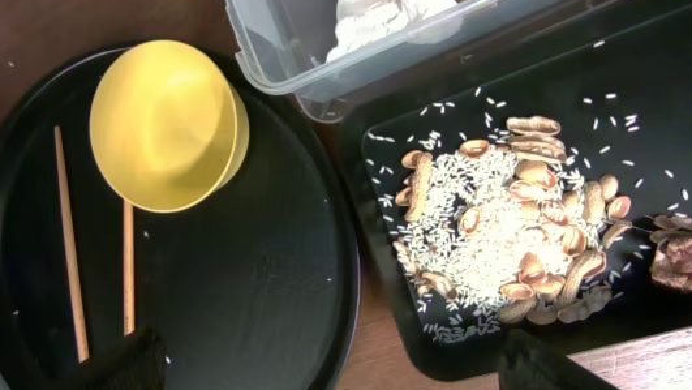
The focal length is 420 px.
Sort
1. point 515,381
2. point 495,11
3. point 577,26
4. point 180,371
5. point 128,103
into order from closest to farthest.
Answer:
point 515,381, point 495,11, point 577,26, point 128,103, point 180,371

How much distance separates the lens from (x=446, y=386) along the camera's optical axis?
309 mm

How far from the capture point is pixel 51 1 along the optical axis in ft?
1.206

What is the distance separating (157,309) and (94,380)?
0.317m

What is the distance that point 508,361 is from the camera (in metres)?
0.091

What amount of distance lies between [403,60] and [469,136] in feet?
0.239

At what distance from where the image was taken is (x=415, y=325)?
308mm

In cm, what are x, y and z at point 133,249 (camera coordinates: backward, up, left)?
(-35.5, -4.7, 18.2)

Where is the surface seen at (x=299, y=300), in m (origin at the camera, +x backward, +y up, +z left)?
(-0.325, -0.081, 0.036)

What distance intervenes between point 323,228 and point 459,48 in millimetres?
159

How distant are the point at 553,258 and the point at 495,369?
82 millimetres

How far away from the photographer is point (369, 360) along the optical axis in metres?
0.321

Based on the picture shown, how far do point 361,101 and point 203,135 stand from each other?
128 mm

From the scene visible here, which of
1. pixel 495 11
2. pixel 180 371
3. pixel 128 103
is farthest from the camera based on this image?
pixel 180 371

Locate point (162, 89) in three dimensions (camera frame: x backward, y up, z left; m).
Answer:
(-0.330, 0.084, 0.146)

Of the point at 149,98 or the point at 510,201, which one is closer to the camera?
the point at 510,201

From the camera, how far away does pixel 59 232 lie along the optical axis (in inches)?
14.59

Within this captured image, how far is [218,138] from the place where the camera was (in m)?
0.327

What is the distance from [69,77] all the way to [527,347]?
400 millimetres

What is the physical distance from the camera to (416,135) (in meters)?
0.303

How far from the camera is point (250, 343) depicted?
0.335m

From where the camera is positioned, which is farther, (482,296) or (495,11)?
(482,296)

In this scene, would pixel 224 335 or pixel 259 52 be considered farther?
pixel 224 335
